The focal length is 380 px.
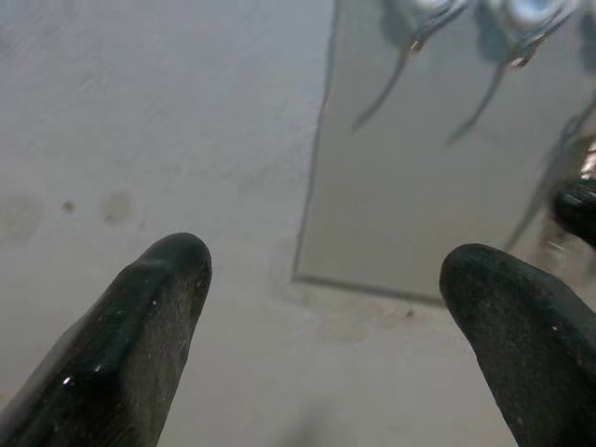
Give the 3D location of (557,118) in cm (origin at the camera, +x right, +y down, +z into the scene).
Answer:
(16.2, -6.5, 24.0)

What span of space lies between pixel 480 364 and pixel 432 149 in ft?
0.619

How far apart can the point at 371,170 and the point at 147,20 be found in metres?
0.178

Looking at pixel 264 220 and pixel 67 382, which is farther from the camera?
pixel 264 220

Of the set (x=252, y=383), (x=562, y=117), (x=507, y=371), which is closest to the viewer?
(x=507, y=371)

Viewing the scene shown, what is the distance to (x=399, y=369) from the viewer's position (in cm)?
30.0

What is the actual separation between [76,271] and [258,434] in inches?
8.13

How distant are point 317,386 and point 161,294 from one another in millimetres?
273

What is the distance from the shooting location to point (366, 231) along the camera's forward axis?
269mm

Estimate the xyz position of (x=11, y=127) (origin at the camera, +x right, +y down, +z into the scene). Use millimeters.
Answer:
(-212, -68, 272)

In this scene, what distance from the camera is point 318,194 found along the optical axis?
0.873 feet

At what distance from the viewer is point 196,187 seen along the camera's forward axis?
0.273 m

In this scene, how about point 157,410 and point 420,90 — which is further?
point 420,90

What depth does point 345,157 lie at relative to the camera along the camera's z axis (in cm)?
25.7

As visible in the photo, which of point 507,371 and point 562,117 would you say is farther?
point 562,117

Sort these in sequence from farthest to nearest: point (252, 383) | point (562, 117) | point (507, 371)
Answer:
1. point (252, 383)
2. point (562, 117)
3. point (507, 371)

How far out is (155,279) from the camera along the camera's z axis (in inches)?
2.83

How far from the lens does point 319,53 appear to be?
24.2cm

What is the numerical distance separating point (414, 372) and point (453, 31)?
247 millimetres

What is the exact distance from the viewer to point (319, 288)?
0.285m

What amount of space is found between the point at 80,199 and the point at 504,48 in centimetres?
31.0

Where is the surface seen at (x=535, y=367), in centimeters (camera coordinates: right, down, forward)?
(4.1, 2.6, 6.7)

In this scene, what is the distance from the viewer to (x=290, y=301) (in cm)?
29.0
